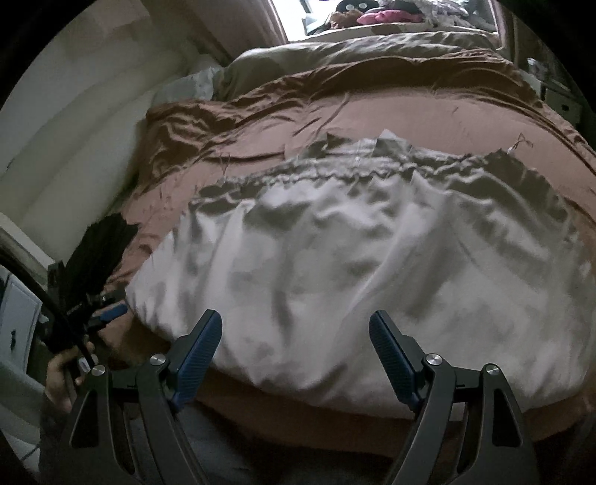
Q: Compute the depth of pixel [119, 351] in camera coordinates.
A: 0.373 m
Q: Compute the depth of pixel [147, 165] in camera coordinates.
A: 0.886 m
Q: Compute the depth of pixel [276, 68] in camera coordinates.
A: 0.854 m
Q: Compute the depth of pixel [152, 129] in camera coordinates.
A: 0.930 m
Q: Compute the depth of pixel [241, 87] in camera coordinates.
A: 0.923 m
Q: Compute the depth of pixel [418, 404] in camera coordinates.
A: 0.060 m
